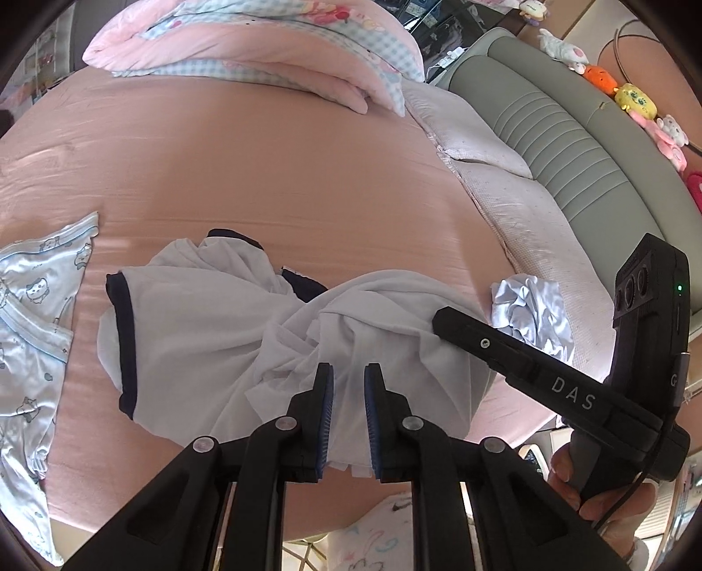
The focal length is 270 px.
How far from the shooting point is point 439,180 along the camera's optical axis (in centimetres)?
55.3

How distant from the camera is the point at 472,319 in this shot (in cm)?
13.6

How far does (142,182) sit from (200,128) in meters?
0.173

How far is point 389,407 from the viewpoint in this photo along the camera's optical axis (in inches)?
3.43

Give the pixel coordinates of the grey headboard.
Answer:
[571, 145]

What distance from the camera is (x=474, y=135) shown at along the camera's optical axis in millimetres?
702

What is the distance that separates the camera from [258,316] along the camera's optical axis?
206 mm

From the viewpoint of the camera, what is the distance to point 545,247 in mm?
495

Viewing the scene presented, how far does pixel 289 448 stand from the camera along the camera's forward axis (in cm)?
7.1

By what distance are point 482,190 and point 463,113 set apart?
547mm

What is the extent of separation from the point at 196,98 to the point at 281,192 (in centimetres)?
39.8

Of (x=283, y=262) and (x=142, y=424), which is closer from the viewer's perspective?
(x=142, y=424)

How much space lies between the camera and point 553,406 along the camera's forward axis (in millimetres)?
72

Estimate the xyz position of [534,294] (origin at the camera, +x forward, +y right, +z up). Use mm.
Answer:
(328, 274, 9)

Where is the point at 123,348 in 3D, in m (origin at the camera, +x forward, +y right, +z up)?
(0.153, -0.173, -0.037)

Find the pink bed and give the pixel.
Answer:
[263, 176]

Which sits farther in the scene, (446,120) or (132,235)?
(446,120)

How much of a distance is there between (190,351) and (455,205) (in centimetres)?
55.1

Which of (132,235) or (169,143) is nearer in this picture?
(132,235)
